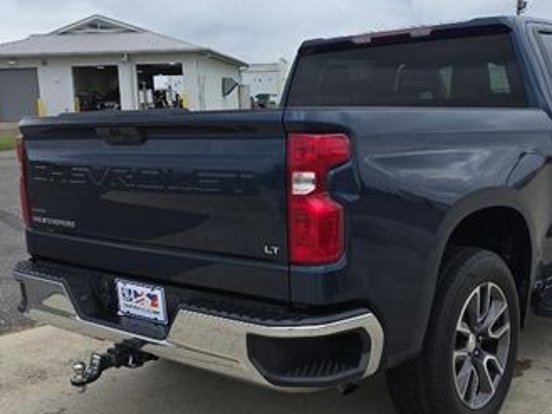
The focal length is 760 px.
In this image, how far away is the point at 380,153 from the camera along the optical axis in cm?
279

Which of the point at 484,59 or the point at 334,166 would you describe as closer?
the point at 334,166

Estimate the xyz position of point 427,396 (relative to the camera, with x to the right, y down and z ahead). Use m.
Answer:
(0.63, 0.79, 3.13)

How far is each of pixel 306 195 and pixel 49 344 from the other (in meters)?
2.84

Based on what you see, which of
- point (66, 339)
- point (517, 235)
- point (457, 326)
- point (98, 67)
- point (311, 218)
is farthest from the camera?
point (98, 67)

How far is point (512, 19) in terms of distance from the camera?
4.11m

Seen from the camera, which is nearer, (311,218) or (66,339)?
(311,218)

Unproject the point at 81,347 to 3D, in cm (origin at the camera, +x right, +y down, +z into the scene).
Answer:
(-122, 89, 477)

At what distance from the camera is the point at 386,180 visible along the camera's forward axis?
2.80 m

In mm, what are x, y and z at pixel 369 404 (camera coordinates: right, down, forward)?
(471, 992, 3783)

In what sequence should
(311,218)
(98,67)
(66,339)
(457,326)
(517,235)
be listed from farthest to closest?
(98,67) → (66,339) → (517,235) → (457,326) → (311,218)

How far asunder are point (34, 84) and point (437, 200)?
38.9 metres

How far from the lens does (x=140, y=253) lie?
3138 millimetres

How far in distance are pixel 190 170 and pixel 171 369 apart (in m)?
1.83

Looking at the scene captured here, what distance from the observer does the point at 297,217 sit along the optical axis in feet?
8.62

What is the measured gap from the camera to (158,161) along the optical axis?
9.88 feet

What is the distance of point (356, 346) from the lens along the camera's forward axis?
2.77 meters

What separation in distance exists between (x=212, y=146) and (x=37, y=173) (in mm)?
1172

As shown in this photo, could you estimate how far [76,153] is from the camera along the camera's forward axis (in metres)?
3.38

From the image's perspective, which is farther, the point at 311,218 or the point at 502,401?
the point at 502,401

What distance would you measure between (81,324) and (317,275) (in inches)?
49.3

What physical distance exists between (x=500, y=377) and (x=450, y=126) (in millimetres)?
1221

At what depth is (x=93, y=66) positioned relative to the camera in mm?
38575
